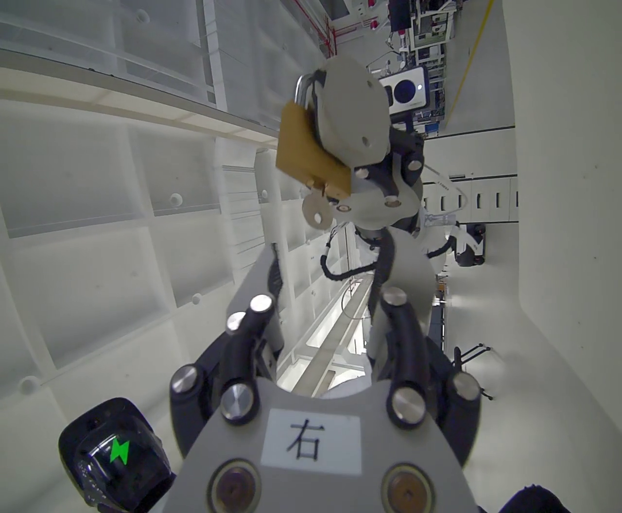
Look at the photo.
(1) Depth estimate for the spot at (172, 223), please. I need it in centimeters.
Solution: It's roughly 276.3 centimeters from the lens.
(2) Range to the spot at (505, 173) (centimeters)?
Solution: About 179.9 centimeters.
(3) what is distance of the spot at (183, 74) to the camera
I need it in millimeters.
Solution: Looks like 2798 millimeters.
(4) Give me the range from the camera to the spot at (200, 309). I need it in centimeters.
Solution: That's 306.0 centimeters.
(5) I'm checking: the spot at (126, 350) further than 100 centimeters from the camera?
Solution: Yes.
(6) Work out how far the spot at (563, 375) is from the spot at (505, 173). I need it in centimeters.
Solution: Roughly 150.9 centimeters in a straight line.
